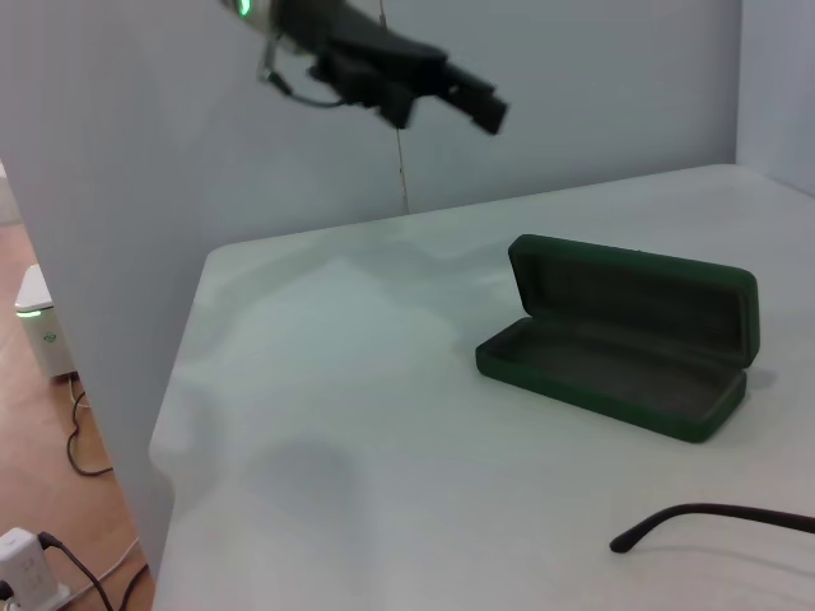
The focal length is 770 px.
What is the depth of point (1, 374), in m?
2.136
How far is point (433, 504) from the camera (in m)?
0.411
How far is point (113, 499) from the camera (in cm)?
161.3
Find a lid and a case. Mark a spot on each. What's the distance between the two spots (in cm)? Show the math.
Lid: pixel (694, 306), depth ≈ 46.8 cm
Case: pixel (638, 337), depth ≈ 50.8 cm
Difference in the image plane ≈ 3.0 cm
Depth difference = 50.8 - 46.8 = 4.0 cm
Distance = √(difference in the image plane² + depth difference²) = √(3.0² + 4.0²) = 5.0 cm
